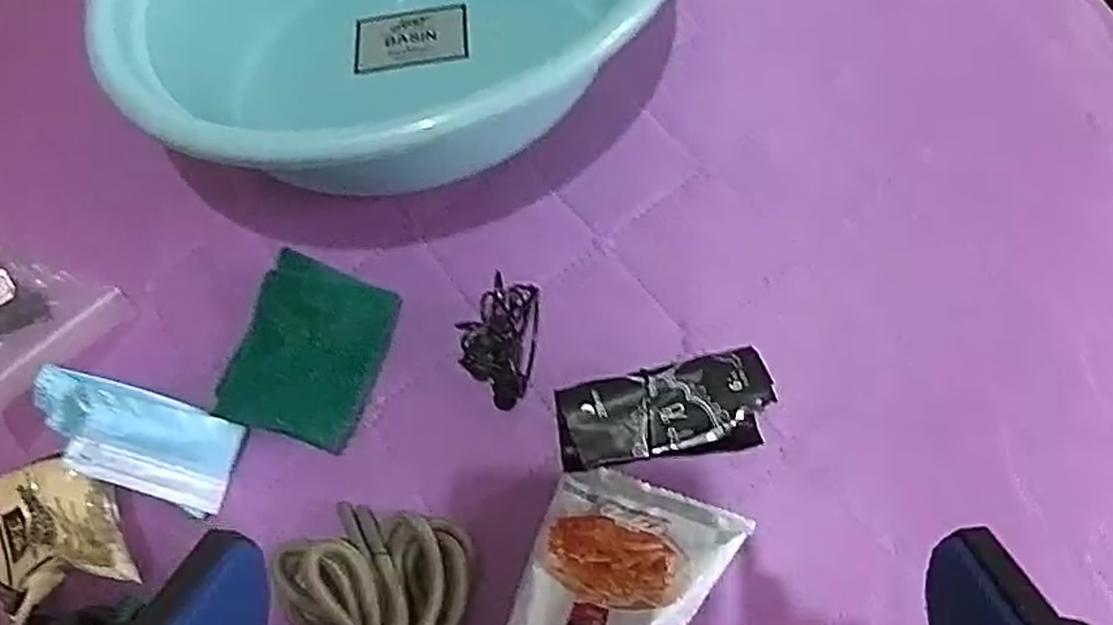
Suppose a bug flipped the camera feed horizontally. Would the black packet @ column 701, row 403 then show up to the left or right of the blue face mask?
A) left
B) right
A
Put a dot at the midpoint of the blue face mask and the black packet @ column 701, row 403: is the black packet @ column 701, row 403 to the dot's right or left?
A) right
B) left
A
